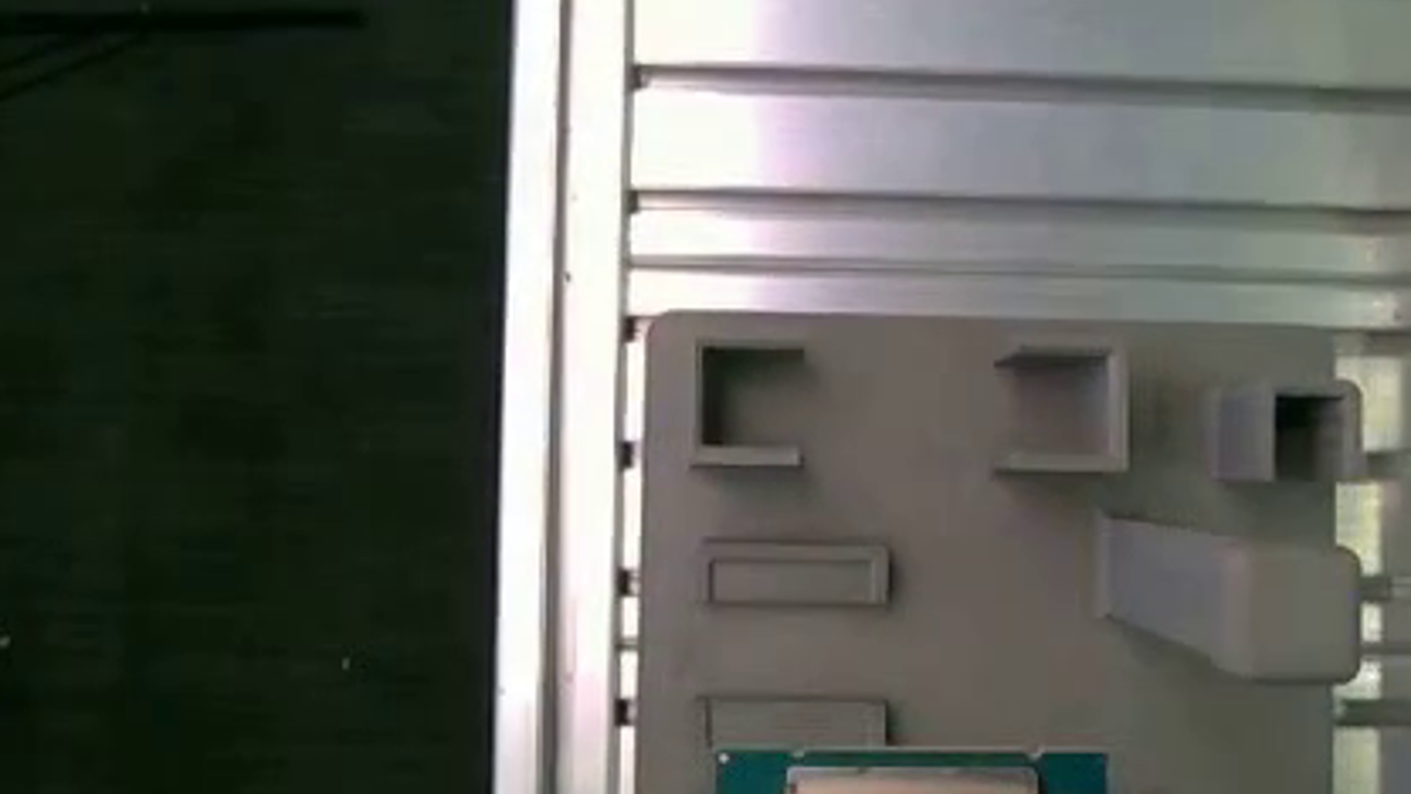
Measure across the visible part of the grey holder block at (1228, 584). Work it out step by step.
Actual size ≈ 2.9 cm
Edges: (1218, 669), (1235, 538)
Apparent size = sqrt((1235 - 1218)^2 + (669 - 538)^2) = 132 px
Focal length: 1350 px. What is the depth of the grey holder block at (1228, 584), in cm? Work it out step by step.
Depth = focal length * actual size / apparent size = 1350 * 2.9 / 132 = 29.7 cm
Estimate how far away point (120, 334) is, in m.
1.222
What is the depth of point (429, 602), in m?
1.226
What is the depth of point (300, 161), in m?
1.235
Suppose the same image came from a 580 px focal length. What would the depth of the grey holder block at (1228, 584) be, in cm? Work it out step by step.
Depth = focal length * actual size / apparent size = 580 * 2.9 / 132 = 12.7 cm
